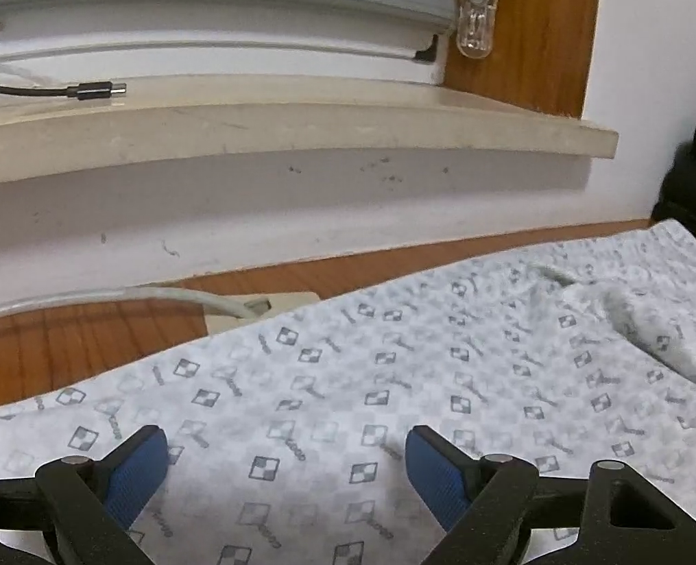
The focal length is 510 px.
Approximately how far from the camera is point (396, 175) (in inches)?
13.87

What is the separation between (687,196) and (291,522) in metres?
0.672

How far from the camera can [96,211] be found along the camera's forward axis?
248 mm

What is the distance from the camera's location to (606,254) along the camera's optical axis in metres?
0.426

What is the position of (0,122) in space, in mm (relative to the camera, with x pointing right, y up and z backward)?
(-140, 68, -170)

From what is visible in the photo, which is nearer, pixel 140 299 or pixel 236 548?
pixel 236 548

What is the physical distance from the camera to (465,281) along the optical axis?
32.9cm

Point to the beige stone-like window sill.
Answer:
[208,130]

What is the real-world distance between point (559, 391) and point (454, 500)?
0.157m

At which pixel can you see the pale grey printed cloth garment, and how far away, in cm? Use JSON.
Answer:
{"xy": [345, 377], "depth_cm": 22.6}

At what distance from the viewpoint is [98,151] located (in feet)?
0.649

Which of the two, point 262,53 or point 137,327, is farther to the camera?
point 262,53

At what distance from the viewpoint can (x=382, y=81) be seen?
410 millimetres

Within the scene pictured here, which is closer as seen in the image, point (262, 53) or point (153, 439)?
point (153, 439)

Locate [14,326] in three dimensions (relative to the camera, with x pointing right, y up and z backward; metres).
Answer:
(-0.169, -0.021, -0.225)

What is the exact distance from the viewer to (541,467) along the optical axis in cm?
18.9

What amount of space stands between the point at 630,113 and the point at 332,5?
1.163 feet

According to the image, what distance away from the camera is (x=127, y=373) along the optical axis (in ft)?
0.663

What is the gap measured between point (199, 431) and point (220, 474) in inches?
0.91
